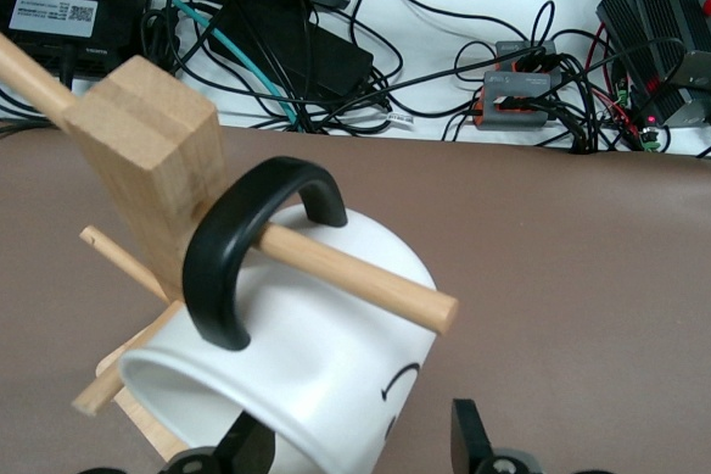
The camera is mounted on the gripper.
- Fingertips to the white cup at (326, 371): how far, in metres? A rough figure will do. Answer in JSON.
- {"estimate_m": 0.04}
